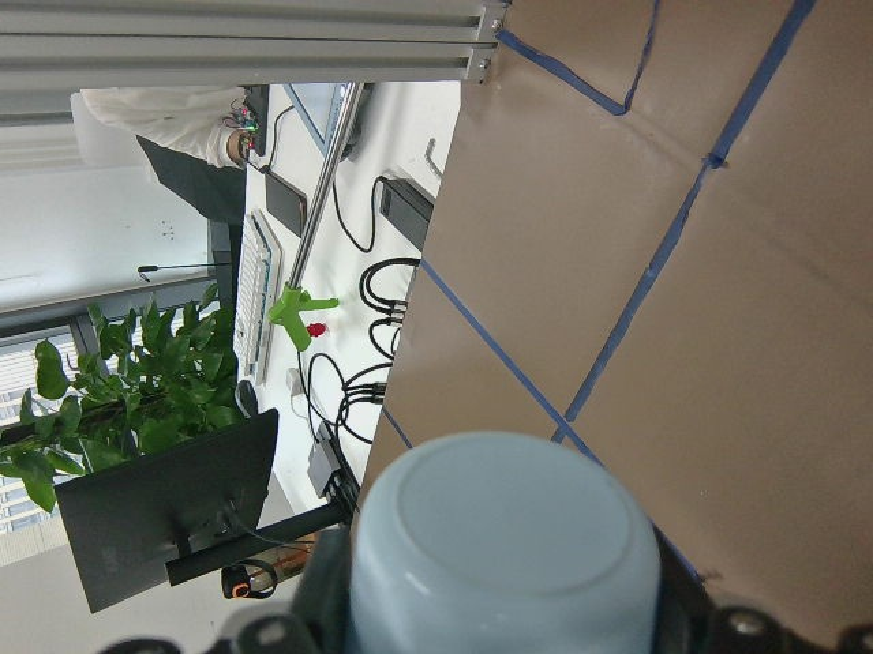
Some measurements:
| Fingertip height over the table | 10.9 inches. |
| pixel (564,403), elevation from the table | 0.0 inches. |
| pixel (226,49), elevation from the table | 8.6 inches. |
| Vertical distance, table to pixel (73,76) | 12.0 inches. |
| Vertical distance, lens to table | 14.1 inches. |
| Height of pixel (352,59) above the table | 5.2 inches. |
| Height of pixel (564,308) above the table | 0.0 inches. |
